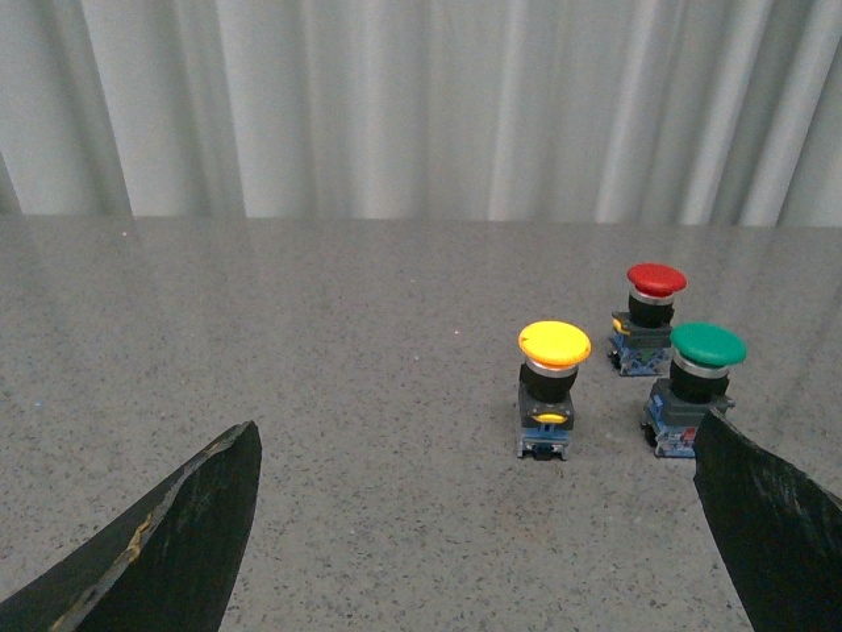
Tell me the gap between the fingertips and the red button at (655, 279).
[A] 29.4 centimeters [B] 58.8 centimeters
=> [A] 29.4 centimeters
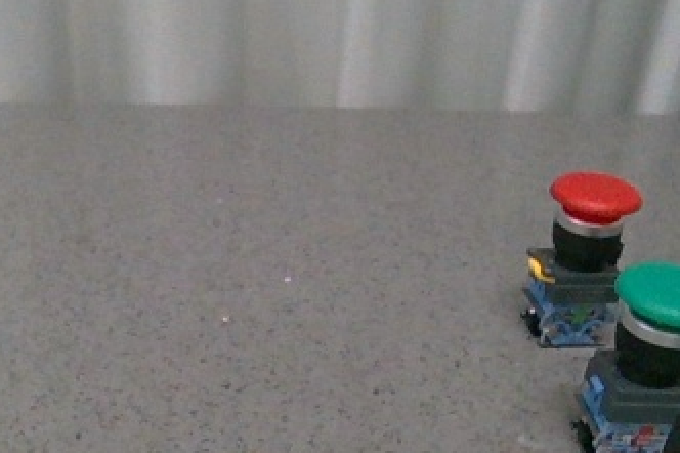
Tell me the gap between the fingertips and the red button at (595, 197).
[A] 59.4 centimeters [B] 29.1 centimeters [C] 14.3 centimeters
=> [B] 29.1 centimeters
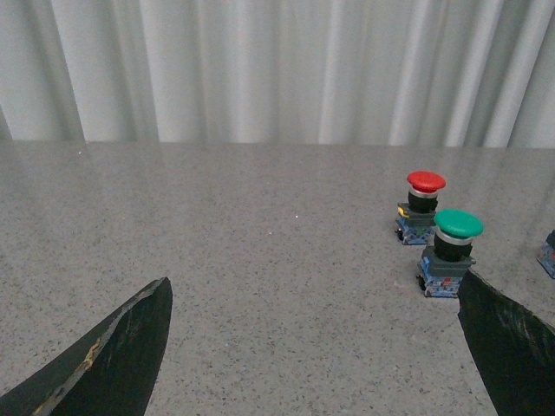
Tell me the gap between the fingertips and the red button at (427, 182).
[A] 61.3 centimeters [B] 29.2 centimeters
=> [B] 29.2 centimeters
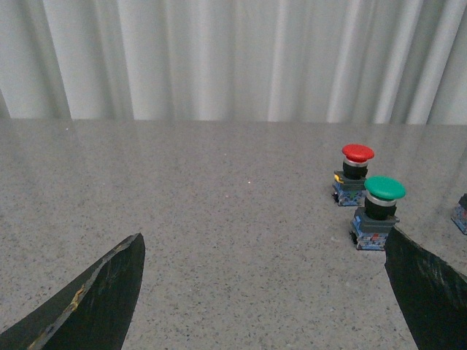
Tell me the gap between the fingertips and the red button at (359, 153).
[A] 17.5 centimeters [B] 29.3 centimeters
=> [B] 29.3 centimeters
